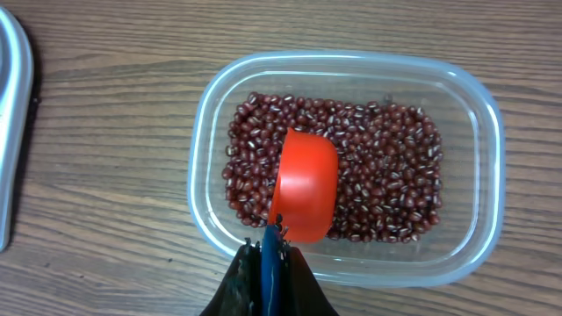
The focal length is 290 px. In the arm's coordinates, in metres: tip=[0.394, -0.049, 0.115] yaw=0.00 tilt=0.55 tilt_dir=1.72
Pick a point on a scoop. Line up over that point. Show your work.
Scoop: pixel (303, 202)
Spot straight below the gripper: (278, 261)
Error right in the image ≈ 0.008 m
Error up in the image ≈ 0.017 m
Image right, in the arm's axes = (cos(yaw), sin(yaw)) = (cos(0.00), sin(0.00)) = (1.000, 0.000)
Image up, in the arm's axes = (-sin(yaw), cos(yaw)) = (0.000, 1.000)
Move = error right × image right + error up × image up = 0.008 × (1.000, 0.000) + 0.017 × (0.000, 1.000) = (0.008, 0.017) m
Target = tip + move = (0.394, -0.049) + (0.008, 0.017) = (0.402, -0.032) m
Distance to move = √(0.008² + 0.017²) = 0.019 m
Lined up to begin with (within 0.02 m)? 0.019 < 0.02, so yes
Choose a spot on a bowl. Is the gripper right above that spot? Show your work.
Bowl: pixel (346, 75)
Spot straight below the gripper: (278, 261)
Error right in the image ≈ 0.031 m
Error up in the image ≈ 0.086 m
Image right, in the arm's axes = (cos(yaw), sin(yaw)) = (cos(0.00), sin(0.00)) = (1.000, 0.000)
Image up, in the arm's axes = (-sin(yaw), cos(yaw)) = (0.000, 1.000)
Move = error right × image right + error up × image up = 0.031 × (1.000, 0.000) + 0.086 × (0.000, 1.000) = (0.031, 0.086) m
Target = tip + move = (0.394, -0.049) + (0.031, 0.086) = (0.425, 0.037) m
Distance to move = √(0.031² + 0.086²) = 0.091 m
Lined up (within 0.02 m)? 0.091 ≥ 0.02, so no
